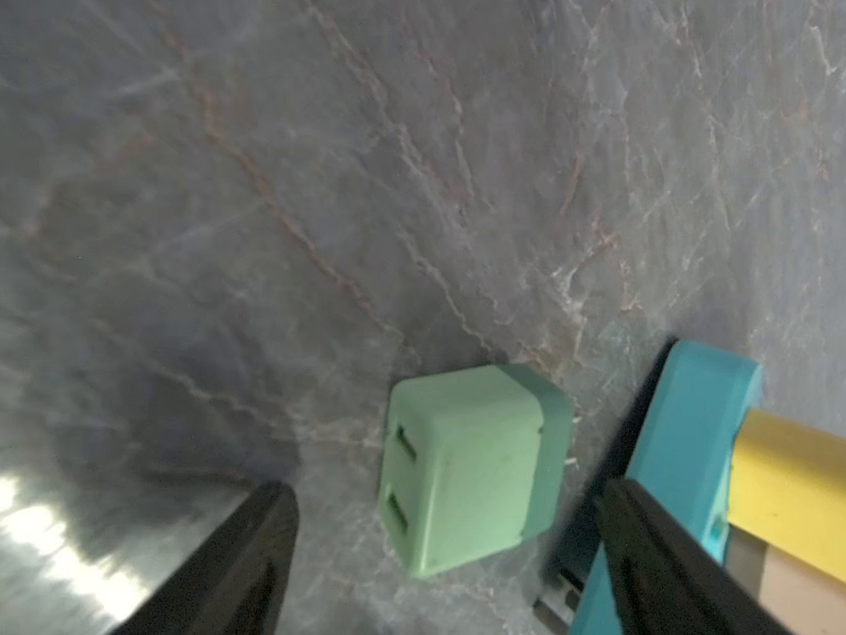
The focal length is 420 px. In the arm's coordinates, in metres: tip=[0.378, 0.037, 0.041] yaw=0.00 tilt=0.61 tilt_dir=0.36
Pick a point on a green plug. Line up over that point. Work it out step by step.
Green plug: at (469, 471)
Spot straight below the gripper: (439, 499)
Error right in the picture ≈ 0.008 m
Error up in the picture ≈ 0.004 m
Picture right, in the arm's axes = (cos(yaw), sin(yaw)) = (cos(0.00), sin(0.00)) = (1.000, 0.000)
Picture up, in the arm's axes = (-sin(yaw), cos(yaw)) = (0.000, 1.000)
Move = error right × picture right + error up × picture up = 0.008 × (1.000, 0.000) + 0.004 × (0.000, 1.000) = (0.008, 0.004) m
New position = tip + move = (0.378, 0.037) + (0.008, 0.004) = (0.386, 0.041) m
Length of the move = √(0.008² + 0.004²) = 0.009 m
Lined up before moving (within 0.02 m)? 0.009 < 0.02, so yes
